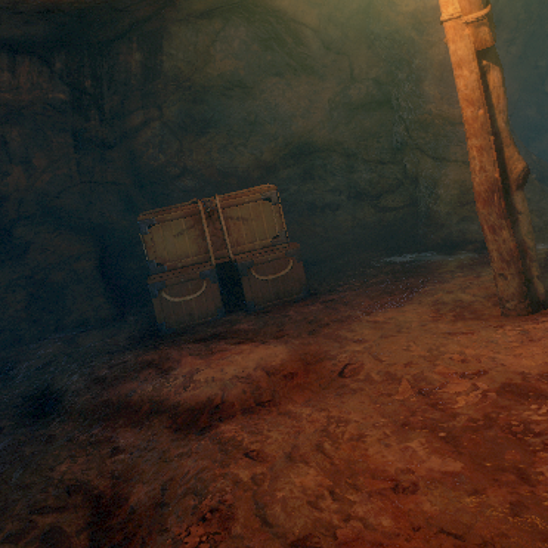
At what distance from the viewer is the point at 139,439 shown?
391 cm

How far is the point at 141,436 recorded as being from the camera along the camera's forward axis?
3.97 metres

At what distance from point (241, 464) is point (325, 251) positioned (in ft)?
24.6

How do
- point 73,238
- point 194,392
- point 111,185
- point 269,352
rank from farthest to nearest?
point 111,185, point 73,238, point 269,352, point 194,392

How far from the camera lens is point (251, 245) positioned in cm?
681

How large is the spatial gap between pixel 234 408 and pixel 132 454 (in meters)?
0.88

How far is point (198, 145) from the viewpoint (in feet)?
32.8

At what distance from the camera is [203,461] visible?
10.5 ft

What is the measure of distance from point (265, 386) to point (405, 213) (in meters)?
6.69

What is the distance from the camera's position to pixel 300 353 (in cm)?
501

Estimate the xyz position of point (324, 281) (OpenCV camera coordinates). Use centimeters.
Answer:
(77, 7, 785)

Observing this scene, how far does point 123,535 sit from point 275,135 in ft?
27.7

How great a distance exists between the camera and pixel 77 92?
27.6ft

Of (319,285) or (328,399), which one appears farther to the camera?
(319,285)

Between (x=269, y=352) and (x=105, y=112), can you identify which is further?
(x=105, y=112)

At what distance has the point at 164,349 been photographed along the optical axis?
219 inches

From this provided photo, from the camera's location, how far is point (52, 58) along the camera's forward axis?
7.78 m

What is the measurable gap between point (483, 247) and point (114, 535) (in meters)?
7.13

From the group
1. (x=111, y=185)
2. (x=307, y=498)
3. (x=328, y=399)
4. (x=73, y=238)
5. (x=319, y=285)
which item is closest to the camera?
(x=307, y=498)

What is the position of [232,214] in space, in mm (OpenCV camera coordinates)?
(-614, -874, 6711)

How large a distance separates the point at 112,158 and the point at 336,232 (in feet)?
16.6

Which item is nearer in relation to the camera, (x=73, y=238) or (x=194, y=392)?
(x=194, y=392)

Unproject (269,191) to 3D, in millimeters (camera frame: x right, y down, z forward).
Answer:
(-84, -1218, 6745)
